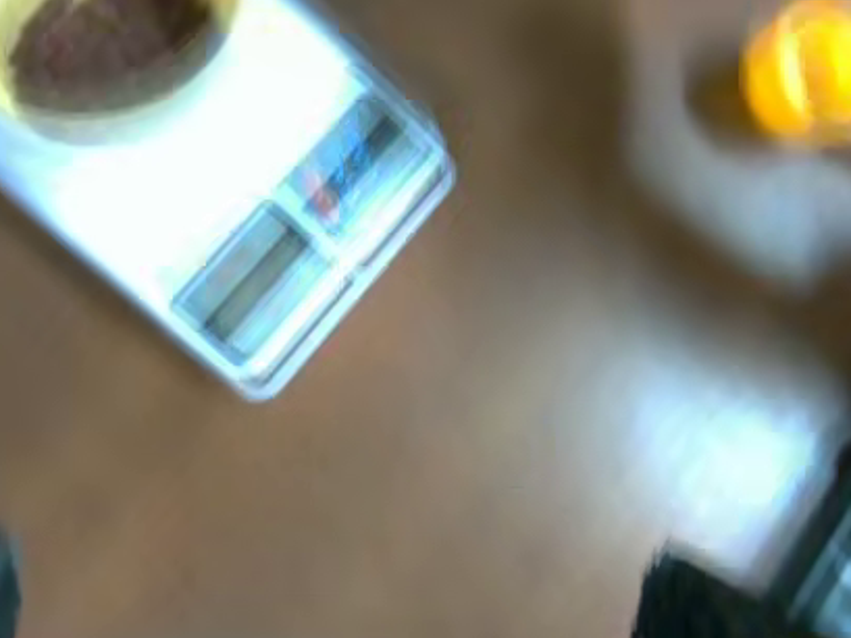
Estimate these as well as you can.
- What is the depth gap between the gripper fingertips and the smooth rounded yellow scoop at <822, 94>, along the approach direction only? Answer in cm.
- Roughly 30.0 cm.
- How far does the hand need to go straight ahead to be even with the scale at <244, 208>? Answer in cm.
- Estimated 22.8 cm.
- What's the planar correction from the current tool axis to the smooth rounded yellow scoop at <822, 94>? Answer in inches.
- Move 9.9 in right and 1.4 in up.
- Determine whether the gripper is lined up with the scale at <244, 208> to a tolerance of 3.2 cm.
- No
